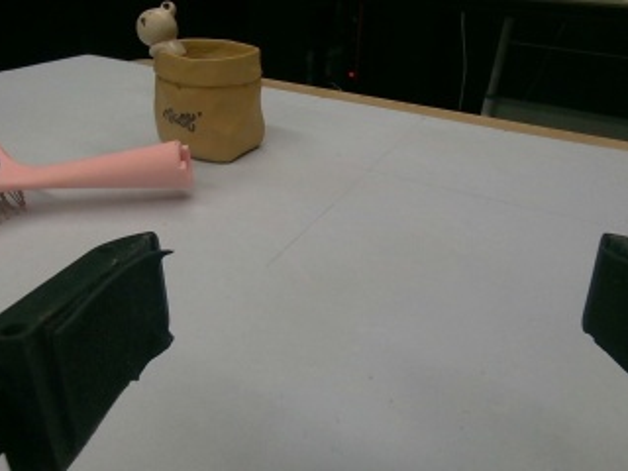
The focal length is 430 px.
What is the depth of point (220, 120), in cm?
30.7
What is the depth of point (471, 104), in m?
1.662
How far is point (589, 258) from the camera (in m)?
0.240
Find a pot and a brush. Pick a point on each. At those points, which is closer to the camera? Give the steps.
Pot: pixel (209, 101), depth ≈ 29.9 cm
Brush: pixel (91, 171), depth ≈ 25.4 cm
Comparison: 25.4 < 29.9
Closer: brush
